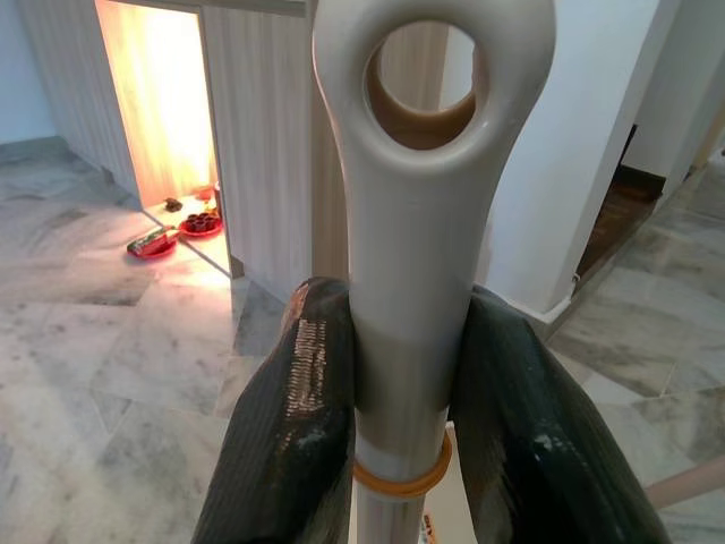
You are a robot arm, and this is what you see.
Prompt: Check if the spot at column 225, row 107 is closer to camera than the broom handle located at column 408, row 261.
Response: No

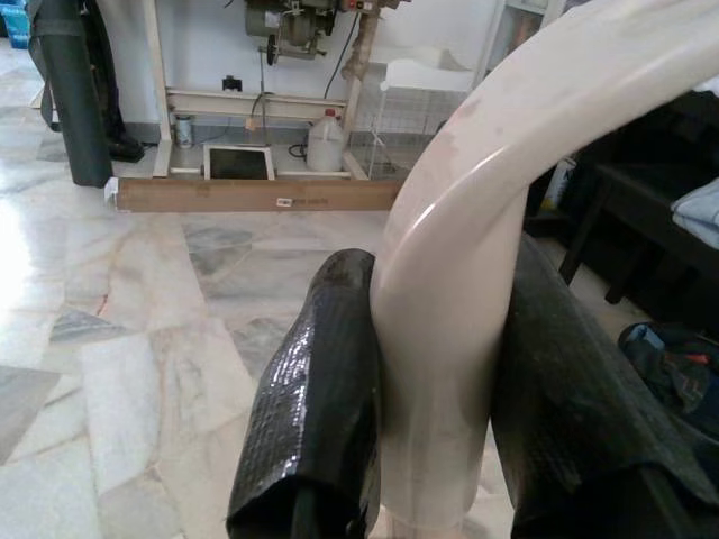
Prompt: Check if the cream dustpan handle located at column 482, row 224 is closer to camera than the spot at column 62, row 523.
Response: Yes

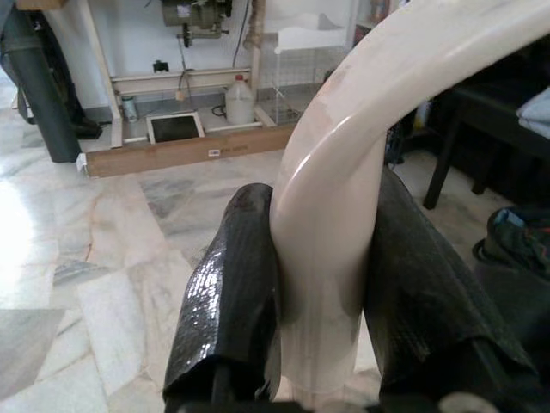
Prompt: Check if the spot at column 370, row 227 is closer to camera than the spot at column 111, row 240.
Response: Yes

